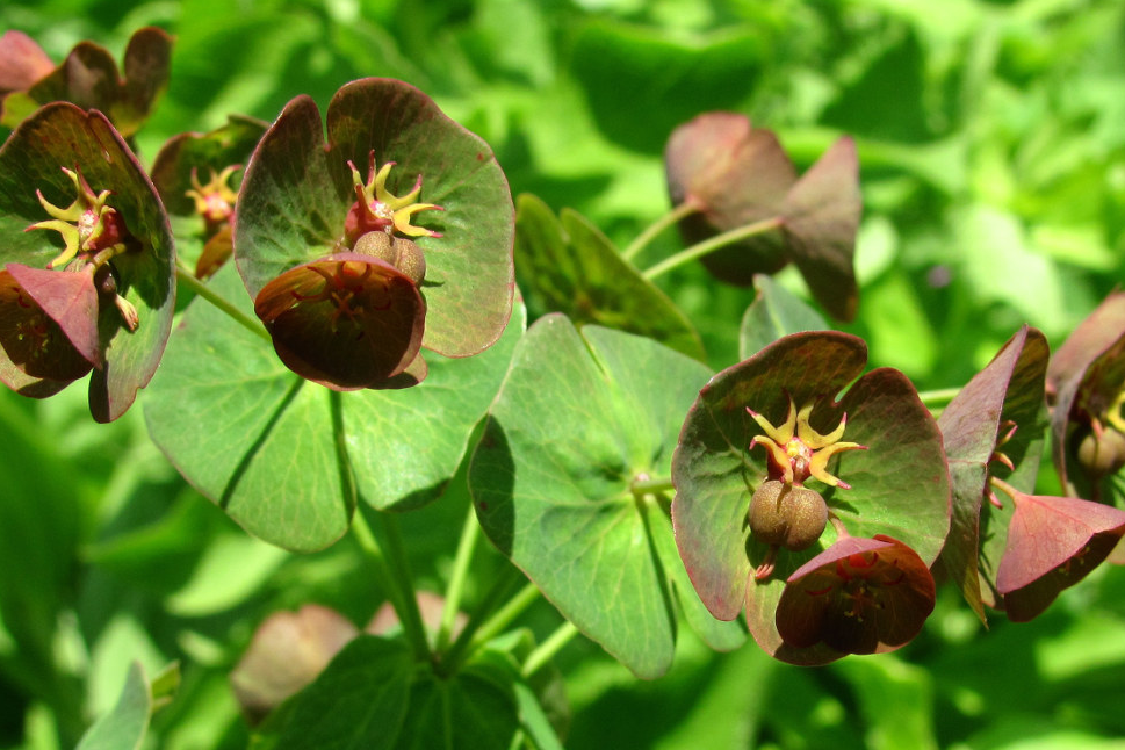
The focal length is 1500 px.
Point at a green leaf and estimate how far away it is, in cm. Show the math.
Position in the image: (585, 477)
Edges: (562, 315), (607, 650)
Apparent size = sqrt((607 - 562)**2 + (650 - 315)**2) = 338 px
Physical size ~ 2.4 cm
Distance = focal length * physical size / apparent size = 1500 * 2.4 / 338 = 10.7 cm
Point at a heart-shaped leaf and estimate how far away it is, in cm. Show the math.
Position in the image: (307, 430)
Edges: (146, 415), (467, 445)
Apparent size = sqrt((467 - 146)**2 + (445 - 415)**2) = 322 px
Physical size ~ 2.3 cm
Distance = focal length * physical size / apparent size = 1500 * 2.3 / 322 = 10.7 cm
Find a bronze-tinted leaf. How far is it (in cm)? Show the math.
Position in the image: (828, 229)
Edges: (828, 149), (833, 316)
Apparent size = sqrt((833 - 828)**2 + (316 - 149)**2) = 167 px
Physical size ~ 1.4 cm
Distance = focal length * physical size / apparent size = 1500 * 1.4 / 167 = 12.6 cm
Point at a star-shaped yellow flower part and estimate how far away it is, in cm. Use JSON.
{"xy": [802, 446], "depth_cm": 9.7}
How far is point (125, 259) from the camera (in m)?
0.10
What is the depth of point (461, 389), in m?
0.11
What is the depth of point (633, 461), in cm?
11.0
